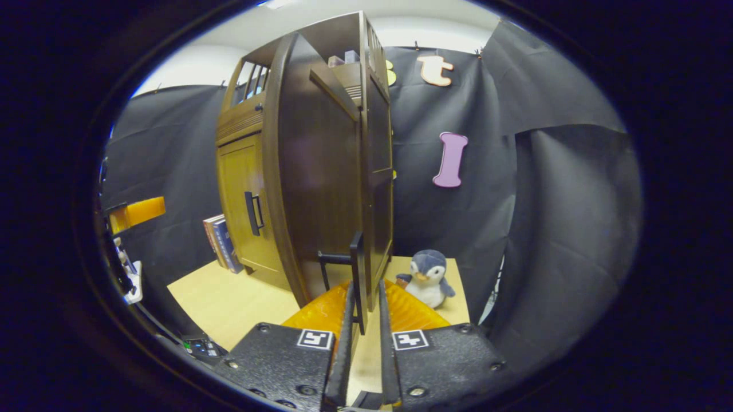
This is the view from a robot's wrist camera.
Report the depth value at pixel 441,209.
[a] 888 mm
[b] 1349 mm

a

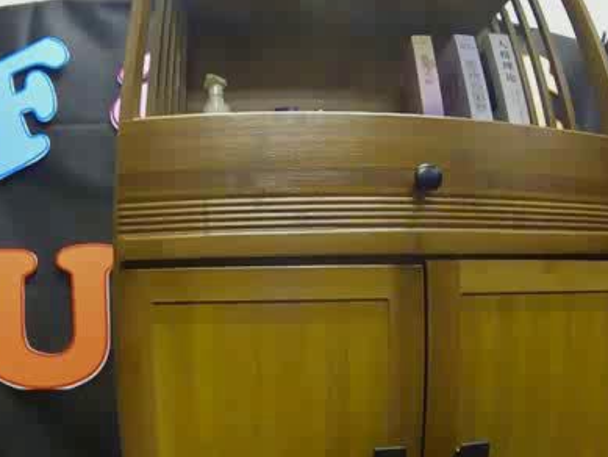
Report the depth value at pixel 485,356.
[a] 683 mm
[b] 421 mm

b

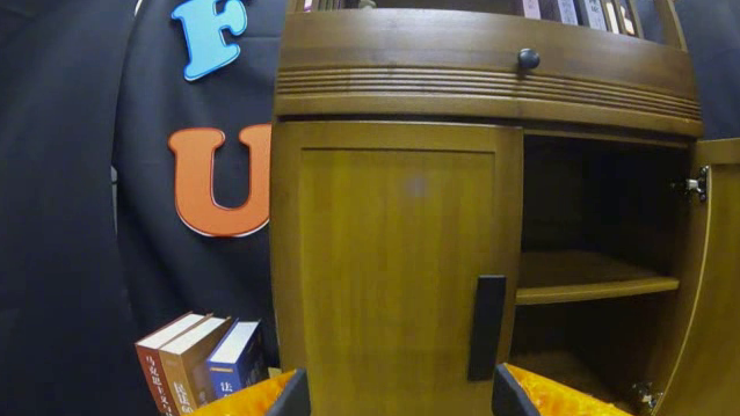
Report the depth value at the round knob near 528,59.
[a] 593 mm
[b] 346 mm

b

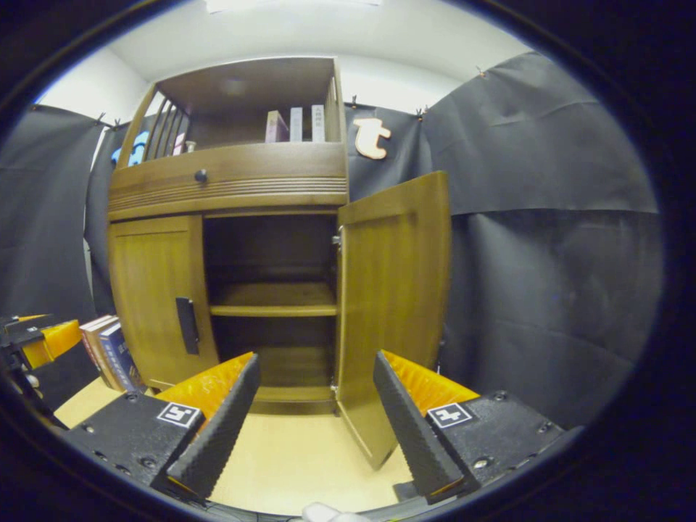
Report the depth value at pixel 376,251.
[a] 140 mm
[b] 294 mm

b

